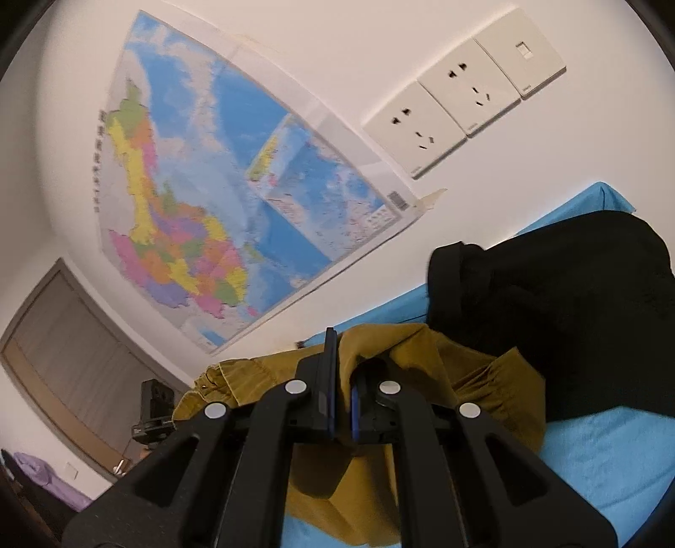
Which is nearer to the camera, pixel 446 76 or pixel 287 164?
pixel 446 76

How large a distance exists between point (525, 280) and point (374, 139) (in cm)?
22.5

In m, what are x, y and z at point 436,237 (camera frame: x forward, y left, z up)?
(0.311, -0.129, 0.049)

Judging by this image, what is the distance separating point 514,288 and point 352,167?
0.749 feet

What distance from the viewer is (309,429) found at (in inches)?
2.50

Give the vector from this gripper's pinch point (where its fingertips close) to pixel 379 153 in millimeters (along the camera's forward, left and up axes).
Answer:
(135, -48, 174)

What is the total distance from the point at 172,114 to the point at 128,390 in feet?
5.20

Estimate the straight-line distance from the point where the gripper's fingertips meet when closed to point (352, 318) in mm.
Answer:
339

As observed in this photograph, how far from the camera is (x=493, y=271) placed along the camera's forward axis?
25.1 cm

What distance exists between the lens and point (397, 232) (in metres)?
0.32

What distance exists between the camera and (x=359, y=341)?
93 millimetres

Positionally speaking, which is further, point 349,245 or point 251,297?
point 251,297

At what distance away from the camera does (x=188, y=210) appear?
418 millimetres

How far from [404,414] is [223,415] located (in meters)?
0.05

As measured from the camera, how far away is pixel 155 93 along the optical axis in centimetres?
26.7

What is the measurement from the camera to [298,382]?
0.08 meters

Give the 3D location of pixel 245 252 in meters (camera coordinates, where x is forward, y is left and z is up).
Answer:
(0.443, 0.162, 0.042)

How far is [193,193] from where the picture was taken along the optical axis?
0.39 m

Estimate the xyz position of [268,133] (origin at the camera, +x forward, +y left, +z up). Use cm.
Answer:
(28.7, 8.6, 18.2)

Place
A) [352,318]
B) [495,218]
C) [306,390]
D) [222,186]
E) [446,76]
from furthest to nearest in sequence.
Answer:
[352,318], [222,186], [495,218], [446,76], [306,390]

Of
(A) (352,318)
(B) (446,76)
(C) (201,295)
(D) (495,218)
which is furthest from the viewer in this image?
(C) (201,295)

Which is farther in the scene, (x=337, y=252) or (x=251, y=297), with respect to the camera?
(x=251, y=297)

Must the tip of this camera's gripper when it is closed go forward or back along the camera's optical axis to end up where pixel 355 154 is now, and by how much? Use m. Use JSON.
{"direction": "forward", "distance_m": 0.146}

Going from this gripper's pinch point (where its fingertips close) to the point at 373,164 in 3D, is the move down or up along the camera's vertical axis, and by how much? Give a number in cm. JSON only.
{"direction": "up", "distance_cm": 16.5}

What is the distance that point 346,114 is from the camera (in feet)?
0.81

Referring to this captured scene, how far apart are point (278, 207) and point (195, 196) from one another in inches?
6.69

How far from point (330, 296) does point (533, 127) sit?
0.40 metres
